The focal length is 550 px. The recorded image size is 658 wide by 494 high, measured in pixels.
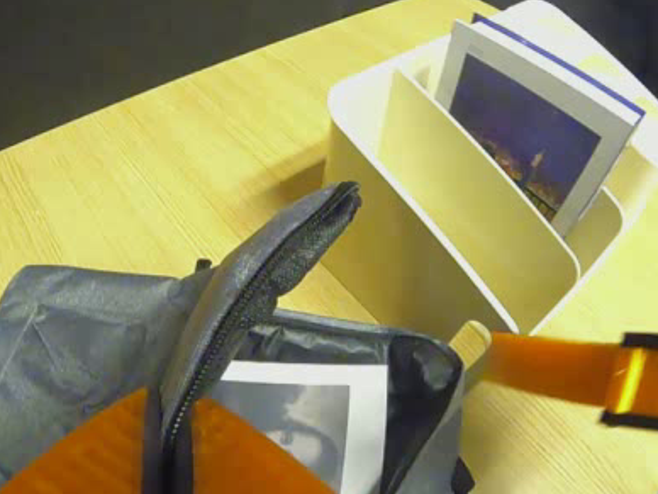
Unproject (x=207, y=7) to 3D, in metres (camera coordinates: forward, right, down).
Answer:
(0.601, -0.136, -0.336)

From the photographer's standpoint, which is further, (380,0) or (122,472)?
(380,0)

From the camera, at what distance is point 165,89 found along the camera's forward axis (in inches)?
26.28

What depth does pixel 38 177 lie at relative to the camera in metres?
0.55

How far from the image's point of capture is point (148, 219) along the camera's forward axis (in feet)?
1.78

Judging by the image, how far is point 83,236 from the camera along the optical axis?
51.5 cm

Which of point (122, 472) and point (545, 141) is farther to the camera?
point (545, 141)

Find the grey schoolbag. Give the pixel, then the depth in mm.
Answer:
(50, 365), 393 mm

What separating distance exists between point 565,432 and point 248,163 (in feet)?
1.55

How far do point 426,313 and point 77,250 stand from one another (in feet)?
1.13

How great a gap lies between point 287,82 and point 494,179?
38.8cm

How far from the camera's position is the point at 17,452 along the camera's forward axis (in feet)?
1.12

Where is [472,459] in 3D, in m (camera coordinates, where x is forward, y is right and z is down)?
(0.430, 0.137, 0.206)

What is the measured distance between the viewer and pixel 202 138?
620mm

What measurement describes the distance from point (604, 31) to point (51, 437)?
160.7 cm

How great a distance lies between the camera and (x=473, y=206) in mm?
456

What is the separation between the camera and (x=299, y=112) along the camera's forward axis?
2.188 feet

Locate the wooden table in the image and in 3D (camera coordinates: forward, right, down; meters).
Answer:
[90, 204], at (0.540, -0.255, -0.049)

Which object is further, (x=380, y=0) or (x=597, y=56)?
(x=380, y=0)
